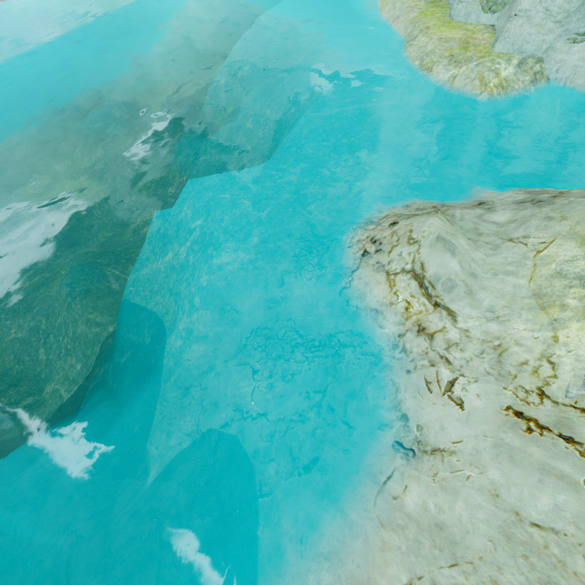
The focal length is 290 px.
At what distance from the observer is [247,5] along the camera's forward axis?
77.5 ft

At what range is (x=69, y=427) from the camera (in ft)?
22.7

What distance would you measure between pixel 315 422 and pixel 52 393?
39.0 feet

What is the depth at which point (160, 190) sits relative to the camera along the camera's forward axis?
61.8ft

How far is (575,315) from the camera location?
364cm

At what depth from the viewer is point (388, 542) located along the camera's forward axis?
327 cm

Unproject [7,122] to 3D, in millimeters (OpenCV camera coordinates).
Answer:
(-18434, -11037, 18938)

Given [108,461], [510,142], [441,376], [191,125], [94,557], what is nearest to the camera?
[441,376]

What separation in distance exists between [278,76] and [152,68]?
13.1m

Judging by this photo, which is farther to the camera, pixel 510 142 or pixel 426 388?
pixel 510 142

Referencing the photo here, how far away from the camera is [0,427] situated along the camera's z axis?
10.8m

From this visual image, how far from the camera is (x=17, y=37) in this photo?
21203 millimetres

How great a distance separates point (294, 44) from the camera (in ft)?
49.1

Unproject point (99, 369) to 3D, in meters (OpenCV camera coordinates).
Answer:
(-6.33, 2.53, 9.58)

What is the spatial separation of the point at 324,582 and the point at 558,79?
1259cm

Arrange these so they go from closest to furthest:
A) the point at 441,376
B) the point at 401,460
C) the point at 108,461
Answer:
1. the point at 401,460
2. the point at 441,376
3. the point at 108,461

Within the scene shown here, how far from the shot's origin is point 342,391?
470 cm

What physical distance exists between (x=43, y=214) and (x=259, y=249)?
19576 mm

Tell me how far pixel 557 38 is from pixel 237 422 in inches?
490

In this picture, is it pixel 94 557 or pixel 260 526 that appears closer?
pixel 260 526

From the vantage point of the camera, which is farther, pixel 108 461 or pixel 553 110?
pixel 553 110

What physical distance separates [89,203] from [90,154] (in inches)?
123

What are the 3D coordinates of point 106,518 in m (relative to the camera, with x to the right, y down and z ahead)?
(-3.02, 3.67, 4.75)
